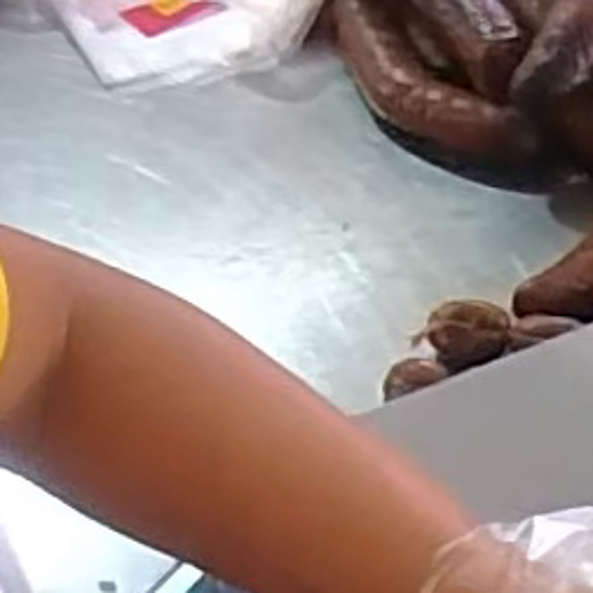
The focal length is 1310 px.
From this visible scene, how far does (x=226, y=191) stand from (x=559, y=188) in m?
0.205

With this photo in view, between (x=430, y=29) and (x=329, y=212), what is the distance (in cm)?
14.1

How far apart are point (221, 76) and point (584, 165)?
0.819 ft

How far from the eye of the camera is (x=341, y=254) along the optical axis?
759mm

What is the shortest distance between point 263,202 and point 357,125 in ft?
0.297

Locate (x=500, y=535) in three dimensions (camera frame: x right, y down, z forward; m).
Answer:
(0.055, 0.064, 0.350)

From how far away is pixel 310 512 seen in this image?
37.4 cm

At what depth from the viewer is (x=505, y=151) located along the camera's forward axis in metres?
0.805

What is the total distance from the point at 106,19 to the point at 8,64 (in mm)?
74

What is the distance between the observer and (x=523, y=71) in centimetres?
74.9

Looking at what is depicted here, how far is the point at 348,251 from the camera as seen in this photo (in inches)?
29.91

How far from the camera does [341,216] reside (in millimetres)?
779

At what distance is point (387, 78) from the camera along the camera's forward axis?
2.713 feet

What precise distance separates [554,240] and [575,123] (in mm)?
78

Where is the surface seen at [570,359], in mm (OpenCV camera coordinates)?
(111, 26, 529)

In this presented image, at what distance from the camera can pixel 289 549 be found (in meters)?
0.379

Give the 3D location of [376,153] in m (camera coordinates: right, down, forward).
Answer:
(0.050, -0.089, 0.821)

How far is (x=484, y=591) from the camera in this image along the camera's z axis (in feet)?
1.131
